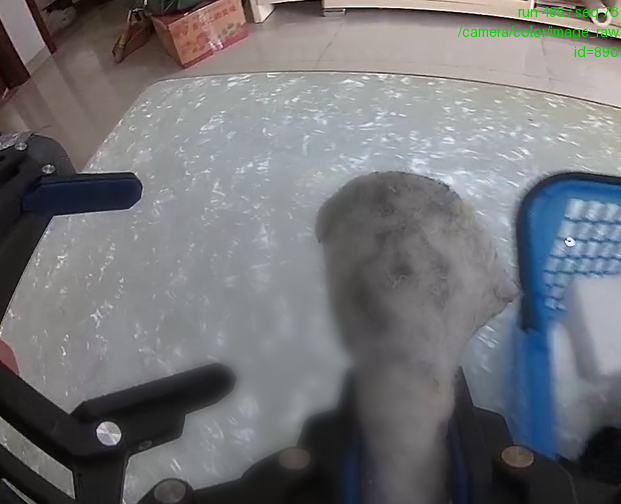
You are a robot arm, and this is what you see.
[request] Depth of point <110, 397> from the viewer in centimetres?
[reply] 10.0
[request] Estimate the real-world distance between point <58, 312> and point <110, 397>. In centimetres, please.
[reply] 35.3
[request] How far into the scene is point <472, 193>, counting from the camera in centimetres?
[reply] 35.1
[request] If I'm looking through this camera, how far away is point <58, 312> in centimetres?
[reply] 37.9
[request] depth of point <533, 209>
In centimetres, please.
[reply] 17.8
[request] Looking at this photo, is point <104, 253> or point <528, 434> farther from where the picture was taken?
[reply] point <104, 253>
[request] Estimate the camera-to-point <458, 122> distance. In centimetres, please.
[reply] 40.4
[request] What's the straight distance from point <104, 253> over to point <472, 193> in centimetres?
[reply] 37.6
